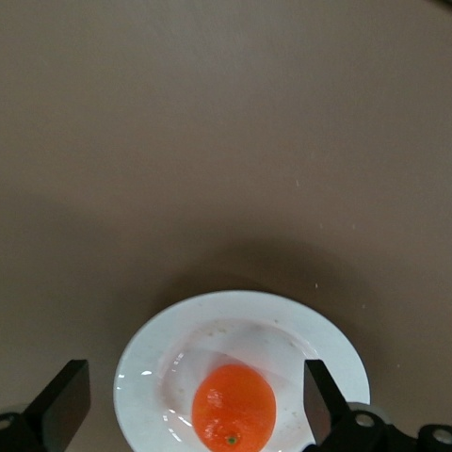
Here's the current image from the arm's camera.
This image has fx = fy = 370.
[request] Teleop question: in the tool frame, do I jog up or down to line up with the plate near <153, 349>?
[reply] Go down.
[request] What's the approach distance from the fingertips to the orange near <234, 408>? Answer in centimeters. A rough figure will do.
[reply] The orange near <234, 408> is 13 centimeters ahead.
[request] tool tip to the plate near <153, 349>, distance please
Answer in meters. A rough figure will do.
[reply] It measures 0.17 meters.
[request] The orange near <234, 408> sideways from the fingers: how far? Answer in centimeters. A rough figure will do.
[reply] Approximately 2 centimeters to the right.
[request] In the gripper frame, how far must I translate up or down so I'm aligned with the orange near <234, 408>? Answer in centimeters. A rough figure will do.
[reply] The gripper should go 10 centimeters down.
